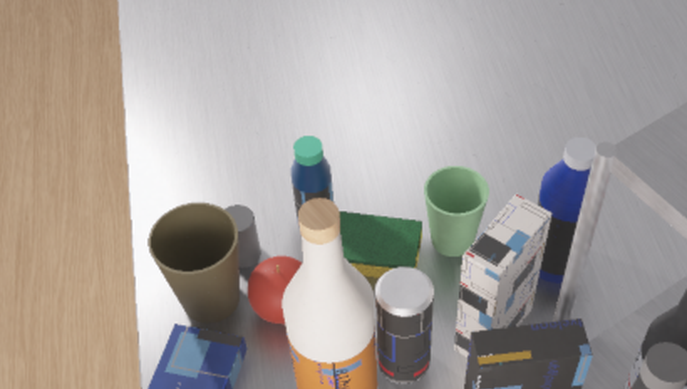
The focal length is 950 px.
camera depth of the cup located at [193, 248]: 39.1 in.
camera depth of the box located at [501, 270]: 32.1 in.
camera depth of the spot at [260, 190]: 43.4 in.
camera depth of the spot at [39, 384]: 71.8 in.
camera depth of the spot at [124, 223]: 81.5 in.
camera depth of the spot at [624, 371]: 35.8 in.
